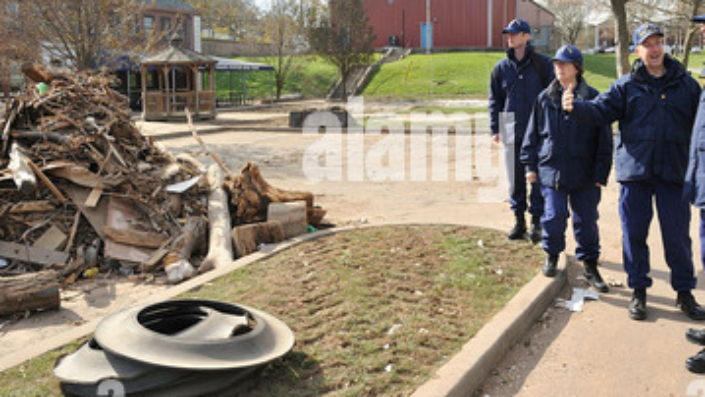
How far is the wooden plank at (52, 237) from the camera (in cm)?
690.6
